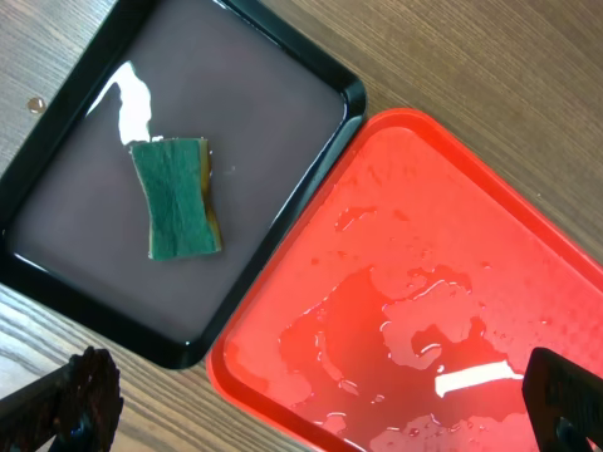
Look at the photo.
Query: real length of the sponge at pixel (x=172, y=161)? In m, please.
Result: That's around 0.088 m.
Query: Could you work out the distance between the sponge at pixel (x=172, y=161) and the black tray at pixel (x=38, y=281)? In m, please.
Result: Estimated: 0.140 m.
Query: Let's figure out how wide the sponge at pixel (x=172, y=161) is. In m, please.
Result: Probably around 0.045 m.
